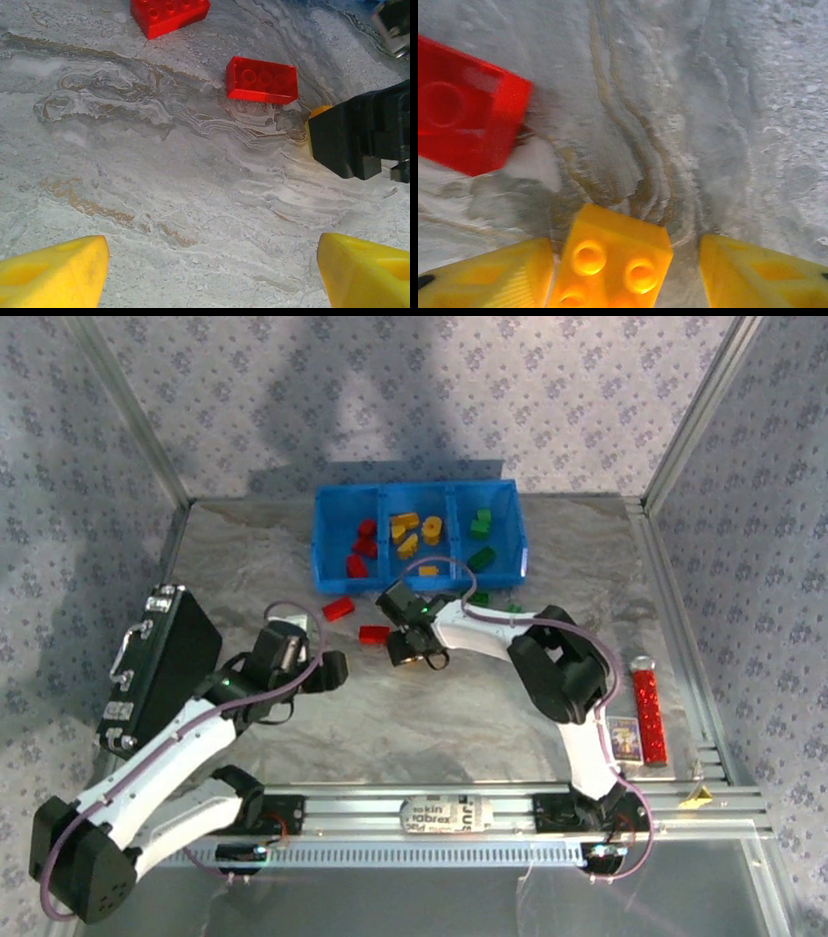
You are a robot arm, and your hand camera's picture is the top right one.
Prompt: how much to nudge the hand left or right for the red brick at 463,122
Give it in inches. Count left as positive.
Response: 1.9

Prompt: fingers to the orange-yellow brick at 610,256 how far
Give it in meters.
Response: 0.021

